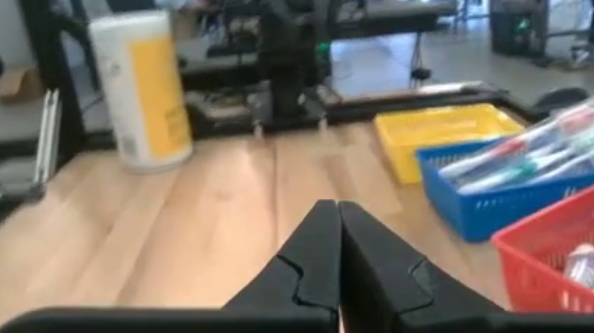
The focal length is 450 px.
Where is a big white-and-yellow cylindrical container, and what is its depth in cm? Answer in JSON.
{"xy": [131, 39], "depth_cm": 58.9}
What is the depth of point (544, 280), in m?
0.28
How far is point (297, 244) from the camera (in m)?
0.08
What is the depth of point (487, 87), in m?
0.81
